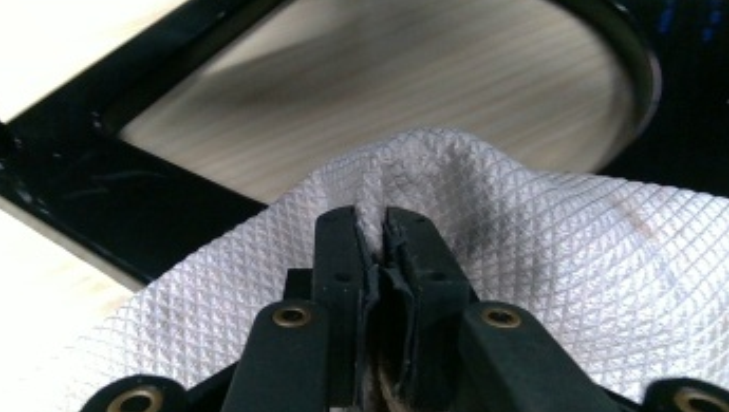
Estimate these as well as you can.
Where along the depth axis is the surface at (x=358, y=241), counting from the camera, in m? Digits only.
0.094

what is distance of the surface at (x=34, y=1) to the camera
Measure in m. Digits only.
0.252

distance from camera to the surface at (x=311, y=377), in m? Digits only.
0.057

between the surface at (x=343, y=313) and the surface at (x=113, y=265) which is further from camera
surface at (x=113, y=265)

distance camera the surface at (x=649, y=146)
Measure in m. Digits only.
0.154

What's the depth of the surface at (x=206, y=64) in this frame, in m? Digits only.
0.205

